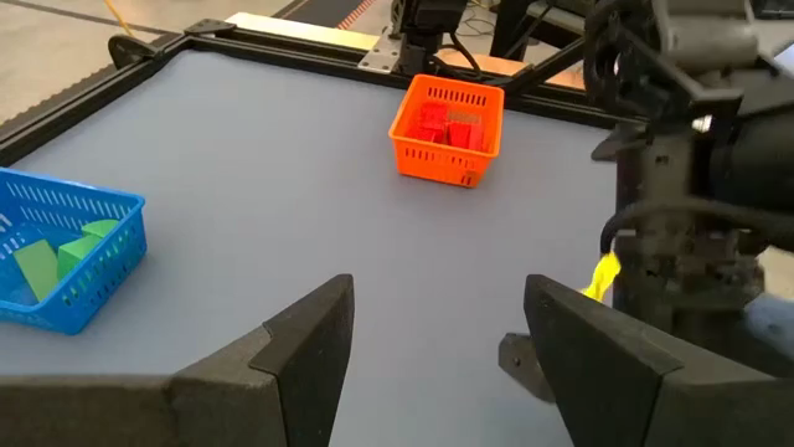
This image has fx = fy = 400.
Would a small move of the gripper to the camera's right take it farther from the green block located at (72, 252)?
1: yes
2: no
1
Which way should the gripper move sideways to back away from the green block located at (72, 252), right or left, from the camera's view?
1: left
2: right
2
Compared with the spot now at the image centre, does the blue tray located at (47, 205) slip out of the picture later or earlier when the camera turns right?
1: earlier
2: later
1
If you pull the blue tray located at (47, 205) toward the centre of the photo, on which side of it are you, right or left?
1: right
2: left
1
